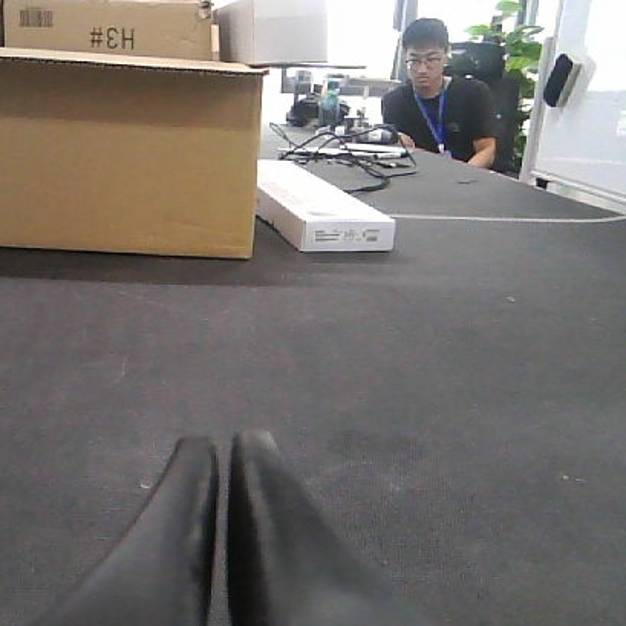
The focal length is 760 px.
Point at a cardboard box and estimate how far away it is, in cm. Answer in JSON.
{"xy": [22, 146], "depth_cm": 92.9}
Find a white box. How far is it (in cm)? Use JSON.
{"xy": [273, 26], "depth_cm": 84.1}
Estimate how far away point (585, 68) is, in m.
1.634
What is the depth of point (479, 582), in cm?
39.8
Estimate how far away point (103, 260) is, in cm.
95.5
